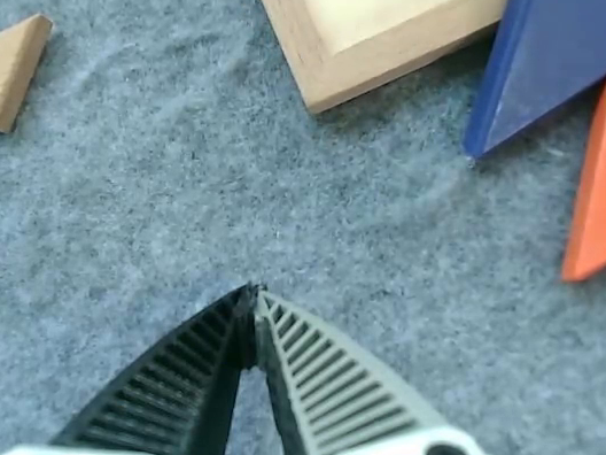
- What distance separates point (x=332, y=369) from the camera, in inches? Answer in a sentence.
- Point (x=332, y=369) is at a depth of 3.7 in.
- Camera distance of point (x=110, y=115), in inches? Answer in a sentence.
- Point (x=110, y=115) is at a depth of 5.6 in.
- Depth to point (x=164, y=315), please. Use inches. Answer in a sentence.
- Relative to the camera, point (x=164, y=315) sits at a depth of 5.4 in.
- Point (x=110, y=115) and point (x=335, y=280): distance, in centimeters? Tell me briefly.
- Straight-line distance, point (x=110, y=115) to point (x=335, y=280): 7.7 cm.
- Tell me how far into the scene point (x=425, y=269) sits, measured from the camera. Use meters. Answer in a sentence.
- Relative to the camera, point (x=425, y=269) sits at a depth of 0.128 m.
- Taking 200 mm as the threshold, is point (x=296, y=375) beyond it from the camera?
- No.
